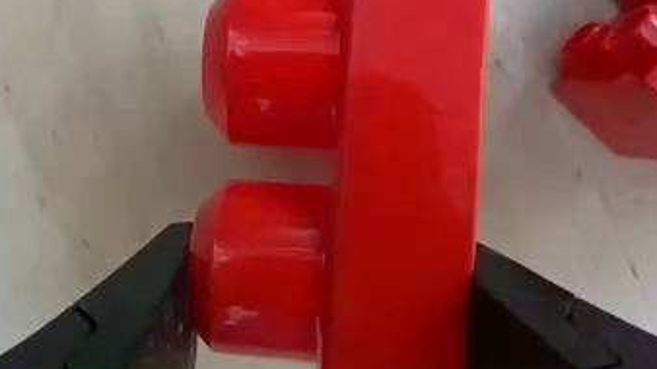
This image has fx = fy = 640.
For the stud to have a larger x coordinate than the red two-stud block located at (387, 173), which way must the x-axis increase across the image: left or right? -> left
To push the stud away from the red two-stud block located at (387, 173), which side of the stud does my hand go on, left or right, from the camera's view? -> right
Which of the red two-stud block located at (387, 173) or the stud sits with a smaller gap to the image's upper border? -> the red two-stud block
